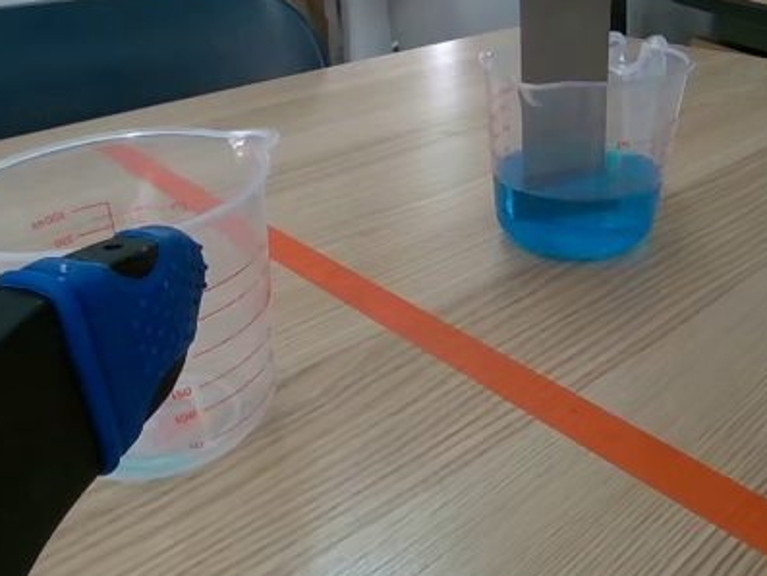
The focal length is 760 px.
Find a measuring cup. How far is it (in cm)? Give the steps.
Location: (578, 149)
Endpoints: (493, 159), (670, 142)
Span in the image = √((670 − 493)² + (159 − 142)²) = 178 px
Physical span ≈ 7.8 cm
Depth = focal length × physical span ÷ span in the image = 760 × 7.8 ÷ 178 = 33.3 cm
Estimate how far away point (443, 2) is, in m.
2.568
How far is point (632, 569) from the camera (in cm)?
19.9
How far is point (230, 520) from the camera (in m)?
0.217
